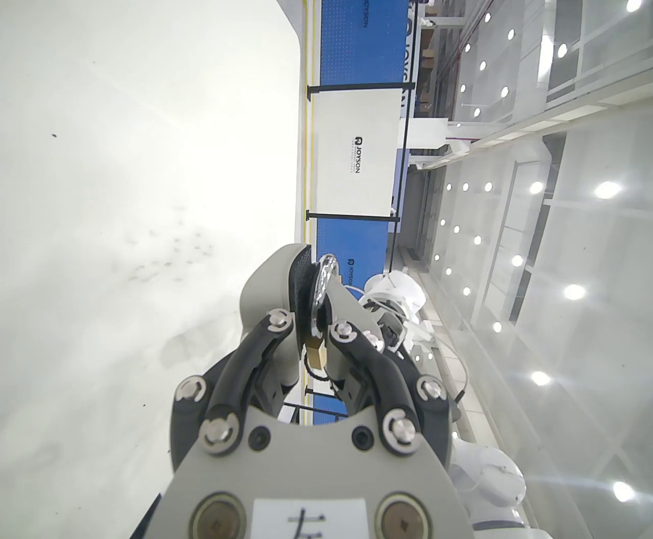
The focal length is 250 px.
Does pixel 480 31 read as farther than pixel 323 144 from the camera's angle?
Yes

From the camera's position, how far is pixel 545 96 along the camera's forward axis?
6774mm

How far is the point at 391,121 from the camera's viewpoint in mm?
2597

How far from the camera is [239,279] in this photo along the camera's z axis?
0.372 m

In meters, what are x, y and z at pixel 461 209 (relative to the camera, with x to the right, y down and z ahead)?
(6.224, -2.618, 10.415)

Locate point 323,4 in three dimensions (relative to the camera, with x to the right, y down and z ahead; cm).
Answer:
(5.4, -270.3, 230.4)

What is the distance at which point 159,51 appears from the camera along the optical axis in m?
0.183

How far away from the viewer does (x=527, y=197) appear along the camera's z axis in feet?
27.317

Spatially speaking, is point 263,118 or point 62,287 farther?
point 263,118

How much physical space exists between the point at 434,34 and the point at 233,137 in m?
13.980

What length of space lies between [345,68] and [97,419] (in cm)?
326.1

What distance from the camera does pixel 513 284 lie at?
27.735 feet

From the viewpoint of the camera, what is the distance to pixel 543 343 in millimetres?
7368

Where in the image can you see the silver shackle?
(323, 285)

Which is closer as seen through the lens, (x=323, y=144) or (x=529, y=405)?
(x=323, y=144)

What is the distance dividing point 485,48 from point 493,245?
24.404 ft

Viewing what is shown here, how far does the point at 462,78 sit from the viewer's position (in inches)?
371.84

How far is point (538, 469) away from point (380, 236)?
8.987m
